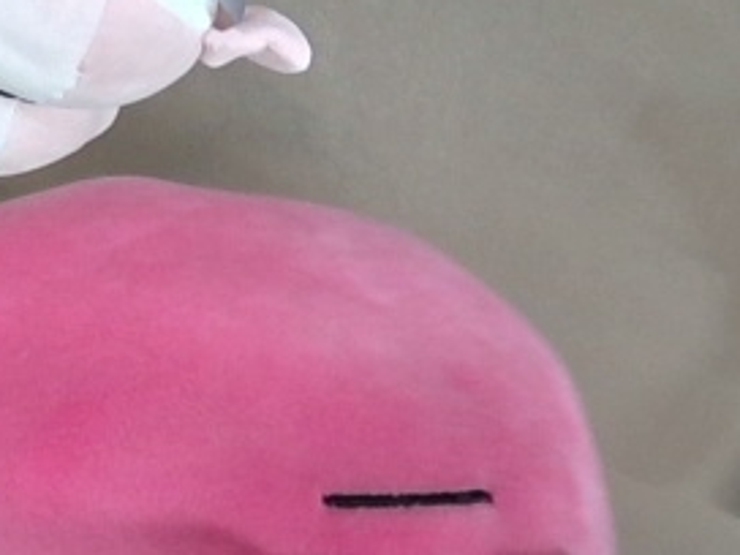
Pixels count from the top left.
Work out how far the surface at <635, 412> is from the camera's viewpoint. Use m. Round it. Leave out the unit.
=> 0.70
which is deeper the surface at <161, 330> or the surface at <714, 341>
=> surface at <714, 341>
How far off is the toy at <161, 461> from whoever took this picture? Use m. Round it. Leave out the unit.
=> 0.18
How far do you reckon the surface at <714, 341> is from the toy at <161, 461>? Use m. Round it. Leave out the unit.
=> 0.60
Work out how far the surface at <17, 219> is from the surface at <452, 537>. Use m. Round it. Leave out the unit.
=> 0.10
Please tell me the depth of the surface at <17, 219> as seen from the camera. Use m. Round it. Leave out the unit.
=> 0.21
